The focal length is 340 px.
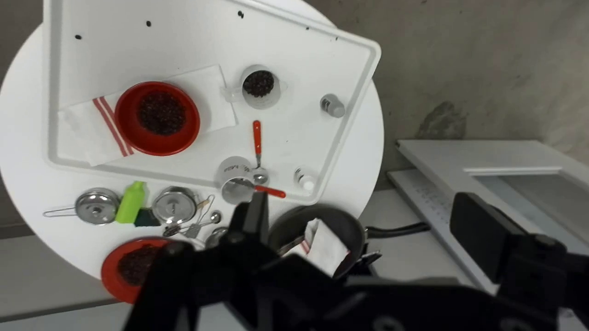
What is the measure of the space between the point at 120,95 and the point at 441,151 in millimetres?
1403

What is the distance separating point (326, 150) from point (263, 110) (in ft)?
0.644

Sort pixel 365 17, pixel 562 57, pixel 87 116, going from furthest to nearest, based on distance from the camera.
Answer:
pixel 562 57, pixel 365 17, pixel 87 116

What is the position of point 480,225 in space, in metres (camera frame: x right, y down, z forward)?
(0.074, 0.024, 0.134)

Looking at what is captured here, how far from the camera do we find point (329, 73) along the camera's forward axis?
762 millimetres

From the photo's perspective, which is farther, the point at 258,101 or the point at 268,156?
the point at 268,156

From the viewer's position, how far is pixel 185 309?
0.086 metres

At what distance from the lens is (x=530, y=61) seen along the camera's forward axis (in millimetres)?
1677

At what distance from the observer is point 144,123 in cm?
71.0

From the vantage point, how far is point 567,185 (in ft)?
4.914

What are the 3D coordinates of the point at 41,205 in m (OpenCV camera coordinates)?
(-0.583, 0.093, 0.779)

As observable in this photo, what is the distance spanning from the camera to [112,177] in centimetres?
76.3

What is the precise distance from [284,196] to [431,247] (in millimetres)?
721

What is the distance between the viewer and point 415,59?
61.22 inches

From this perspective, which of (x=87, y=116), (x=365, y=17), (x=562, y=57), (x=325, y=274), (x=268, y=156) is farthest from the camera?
(x=562, y=57)

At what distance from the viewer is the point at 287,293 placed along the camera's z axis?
8.6 cm

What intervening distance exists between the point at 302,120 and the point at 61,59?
498 mm

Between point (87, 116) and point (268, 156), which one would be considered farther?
point (268, 156)

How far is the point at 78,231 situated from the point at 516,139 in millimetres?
2106

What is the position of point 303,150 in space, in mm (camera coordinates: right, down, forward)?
(23, -37, 841)

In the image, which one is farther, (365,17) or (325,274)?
(365,17)

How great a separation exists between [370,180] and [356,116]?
0.674 ft

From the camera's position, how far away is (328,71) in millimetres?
761
